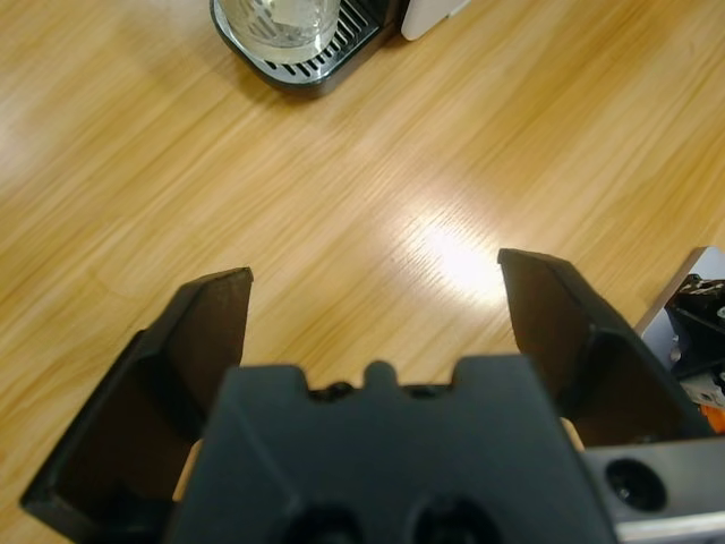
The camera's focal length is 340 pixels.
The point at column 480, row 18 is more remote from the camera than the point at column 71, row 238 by 4.4 centimeters.
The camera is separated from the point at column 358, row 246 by 22.4 centimeters.
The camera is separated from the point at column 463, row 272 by 23.6 centimeters.
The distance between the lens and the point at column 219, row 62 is 20.9 centimeters.
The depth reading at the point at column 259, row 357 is 21.3 centimeters.
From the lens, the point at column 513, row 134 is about 24.3 centimeters away.
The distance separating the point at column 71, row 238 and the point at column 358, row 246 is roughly 16.9 centimeters.
